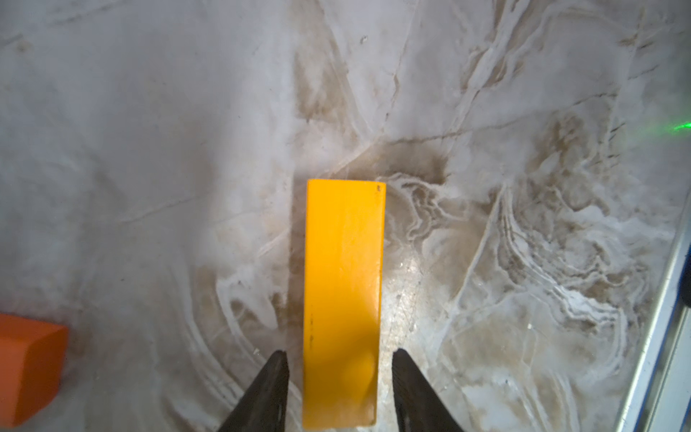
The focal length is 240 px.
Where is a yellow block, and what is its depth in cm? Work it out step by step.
Location: (344, 237)
Edges: (304, 304), (380, 306)
Apparent size = √((380 - 304)² + (306 - 304)²) = 76 px
True size ≈ 2.9 cm
Depth = focal length × true size / apparent size = 240 × 2.9 / 76 = 9.2 cm
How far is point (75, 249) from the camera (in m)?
0.094
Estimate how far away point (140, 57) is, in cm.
9.3
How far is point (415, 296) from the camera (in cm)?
11.1
